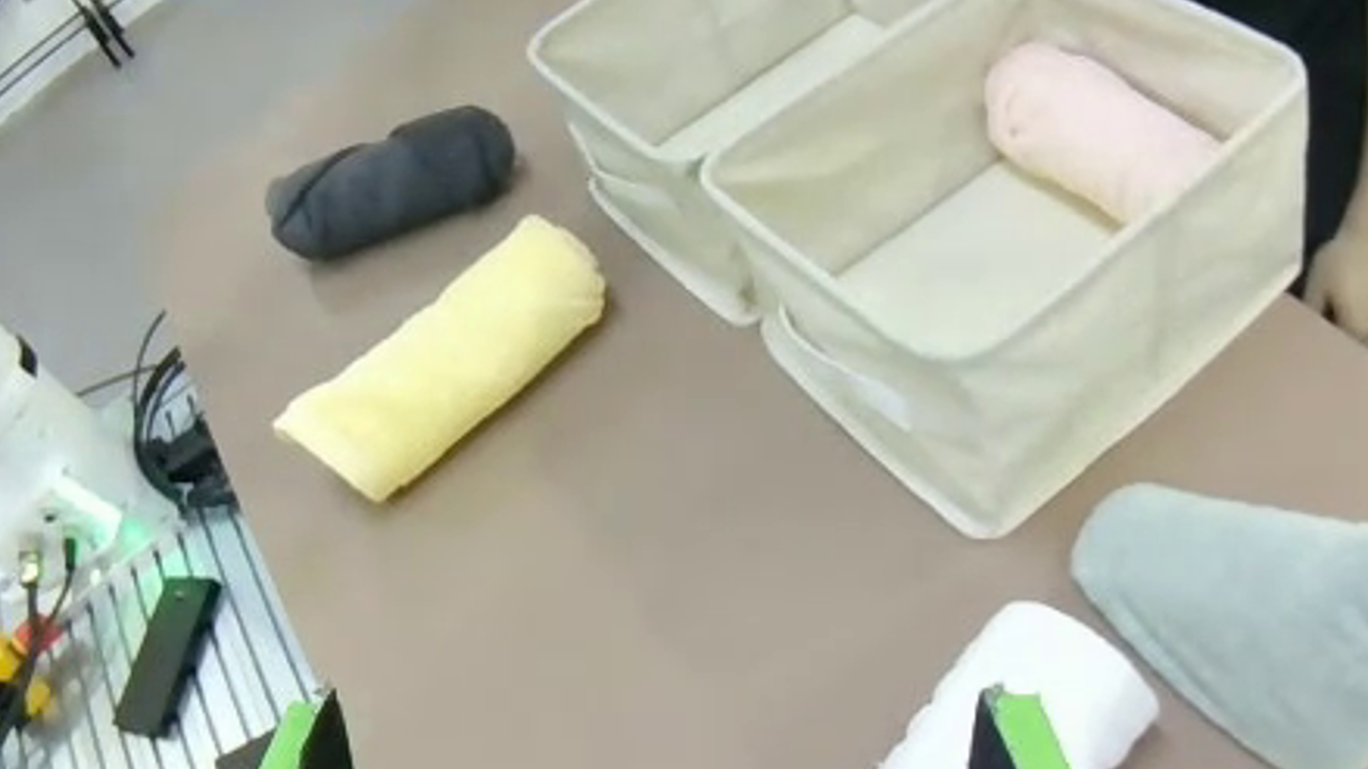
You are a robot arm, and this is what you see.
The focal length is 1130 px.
Query: I'm wondering whether the dark grey towel at pixel x=444, y=163 is less wide than 0.14 m. Reply YES or NO.
Result: YES
Query: Test: the yellow roll at pixel x=391, y=418 width greater than 0.1 m? Reply YES or NO.
Result: NO
Query: wondering how long the yellow roll at pixel x=391, y=418 is
Result: 0.217 m
Query: Quick check: how far is the yellow roll at pixel x=391, y=418 from the pink roll at pixel x=1076, y=126?
Result: 0.458 m
